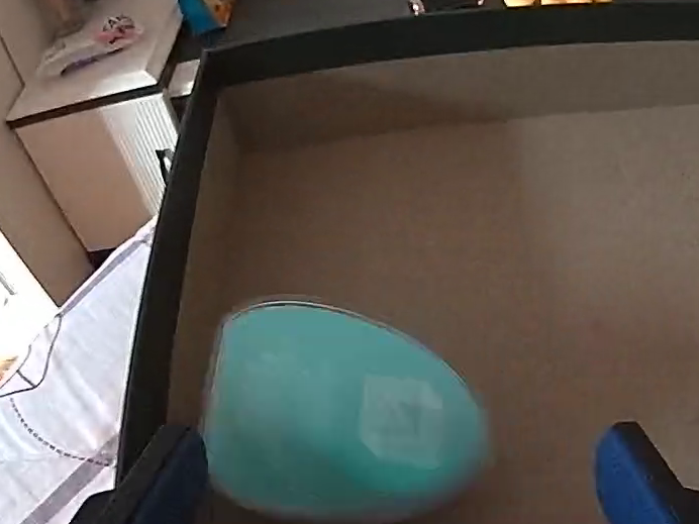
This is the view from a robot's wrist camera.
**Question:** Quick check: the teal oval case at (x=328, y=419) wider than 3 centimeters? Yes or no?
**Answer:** yes

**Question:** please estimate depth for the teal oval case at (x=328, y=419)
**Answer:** 12.3 centimeters

